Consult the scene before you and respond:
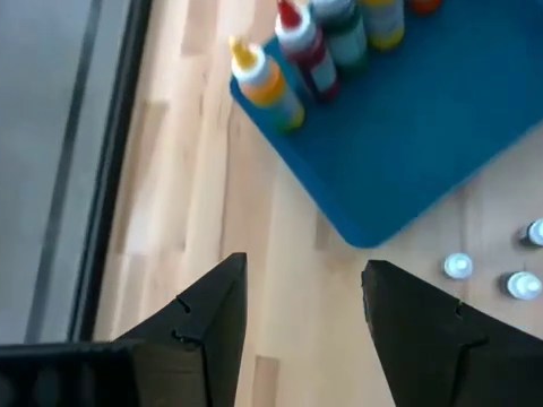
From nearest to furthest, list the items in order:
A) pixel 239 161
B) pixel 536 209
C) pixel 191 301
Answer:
pixel 191 301, pixel 536 209, pixel 239 161

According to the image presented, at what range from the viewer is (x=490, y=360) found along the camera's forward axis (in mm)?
54

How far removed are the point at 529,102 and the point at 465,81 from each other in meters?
0.05

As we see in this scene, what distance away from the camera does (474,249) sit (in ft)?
0.91

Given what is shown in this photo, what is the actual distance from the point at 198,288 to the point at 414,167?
0.869 feet

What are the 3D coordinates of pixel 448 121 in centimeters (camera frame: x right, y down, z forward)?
(14.6, -6.8, 30.0)

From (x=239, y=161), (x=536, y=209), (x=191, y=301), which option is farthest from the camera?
(x=239, y=161)

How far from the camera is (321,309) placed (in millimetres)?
307

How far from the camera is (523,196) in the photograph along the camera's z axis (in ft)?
0.89

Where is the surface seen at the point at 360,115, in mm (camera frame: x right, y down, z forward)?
(79, -78, 327)

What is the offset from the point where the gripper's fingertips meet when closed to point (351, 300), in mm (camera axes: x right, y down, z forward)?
(54, 60, 191)

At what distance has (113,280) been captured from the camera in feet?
1.26

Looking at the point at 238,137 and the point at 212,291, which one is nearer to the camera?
the point at 212,291

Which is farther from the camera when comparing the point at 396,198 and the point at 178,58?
the point at 178,58

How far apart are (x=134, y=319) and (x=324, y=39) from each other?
12.36 inches

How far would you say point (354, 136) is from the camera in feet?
1.07

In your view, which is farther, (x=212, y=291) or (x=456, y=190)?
(x=456, y=190)

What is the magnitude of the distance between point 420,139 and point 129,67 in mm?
329

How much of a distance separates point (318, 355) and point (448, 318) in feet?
0.84

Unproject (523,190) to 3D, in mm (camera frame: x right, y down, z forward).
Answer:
(191, -10, 273)

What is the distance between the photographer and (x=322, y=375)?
296 mm

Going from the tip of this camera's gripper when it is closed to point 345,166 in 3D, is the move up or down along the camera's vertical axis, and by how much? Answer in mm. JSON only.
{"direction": "up", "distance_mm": 52}

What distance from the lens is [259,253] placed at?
336mm

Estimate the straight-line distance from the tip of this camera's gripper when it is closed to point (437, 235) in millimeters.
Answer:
215

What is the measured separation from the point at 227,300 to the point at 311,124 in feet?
0.93

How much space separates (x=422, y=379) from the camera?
0.238 ft

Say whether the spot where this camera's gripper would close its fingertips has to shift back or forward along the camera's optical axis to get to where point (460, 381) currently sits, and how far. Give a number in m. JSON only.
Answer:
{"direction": "back", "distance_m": 0.048}
